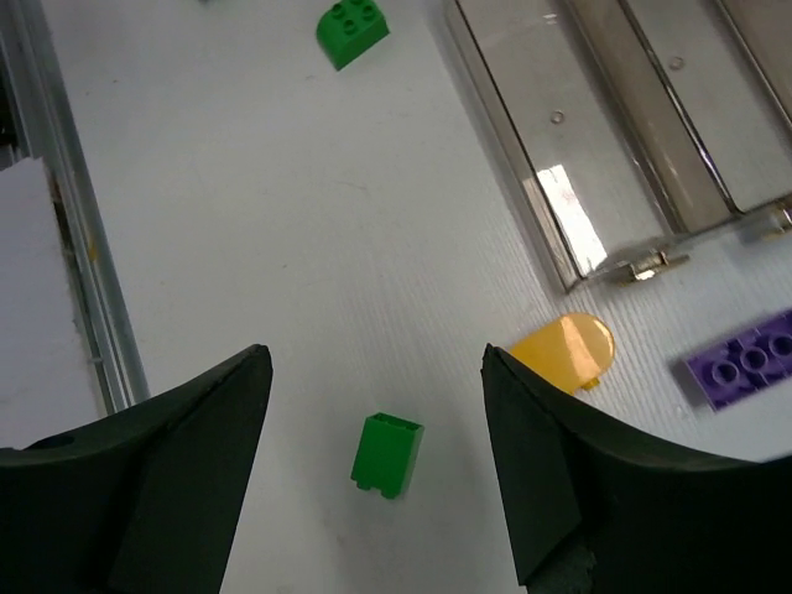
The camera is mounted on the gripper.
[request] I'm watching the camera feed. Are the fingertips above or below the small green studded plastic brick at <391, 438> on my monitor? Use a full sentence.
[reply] In the picture, the fingertips are above the small green studded plastic brick at <391, 438>.
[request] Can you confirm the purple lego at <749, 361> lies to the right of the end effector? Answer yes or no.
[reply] yes
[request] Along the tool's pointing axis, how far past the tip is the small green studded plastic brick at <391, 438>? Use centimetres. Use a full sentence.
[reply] In the pointing direction, the distance still to close between the jaws and the small green studded plastic brick at <391, 438> is 4 centimetres.
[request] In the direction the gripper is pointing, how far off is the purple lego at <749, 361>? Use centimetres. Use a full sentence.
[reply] The axial distance from the jaws to the purple lego at <749, 361> is 6 centimetres.
